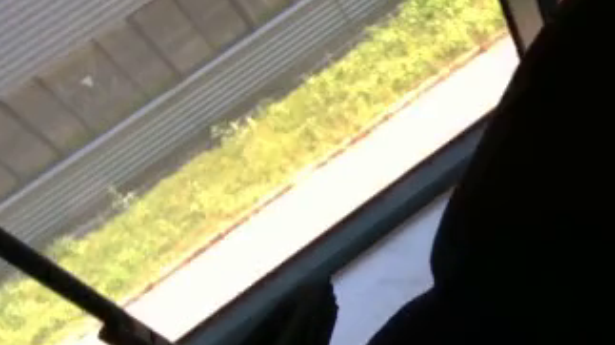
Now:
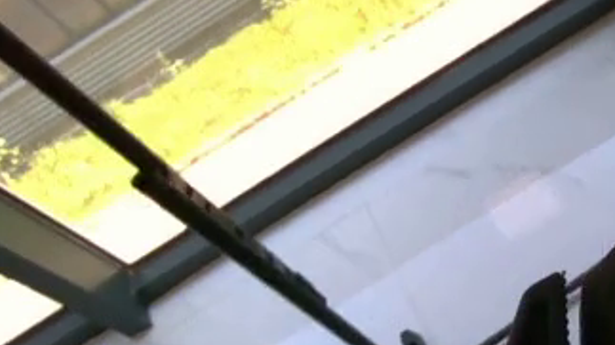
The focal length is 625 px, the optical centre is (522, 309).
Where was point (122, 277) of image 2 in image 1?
out of view
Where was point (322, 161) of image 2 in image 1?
[277, 282]
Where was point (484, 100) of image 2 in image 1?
[428, 210]
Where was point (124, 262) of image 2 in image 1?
out of view
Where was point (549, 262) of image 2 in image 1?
out of view
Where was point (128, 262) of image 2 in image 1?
out of view
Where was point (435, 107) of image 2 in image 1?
[382, 222]
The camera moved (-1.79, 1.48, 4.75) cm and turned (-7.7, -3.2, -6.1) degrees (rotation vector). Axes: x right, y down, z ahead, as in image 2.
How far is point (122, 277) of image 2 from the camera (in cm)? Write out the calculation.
Same point in image 1: out of view, so can't triangulate
Depth ≈ 111.0 cm
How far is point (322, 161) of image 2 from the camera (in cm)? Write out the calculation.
Same point in image 1: (277, 282)
Lens distortion: small
Corrected for the turn = (277, 282) rotated by (7.7, 3.2, 6.1) degrees = (321, 174)
Shift in y = 174 - 161 = 13 px
Pixels from centre = 174 - 309 = -135 px
Depth = (focal length · move down - pixels from centre · move ahead) / shift = (625 · 1.48 - (-135) · 4.75) / 13 = (925 - (-641.25)) / 13 = 1566.25 / 13 = 120.5 cm
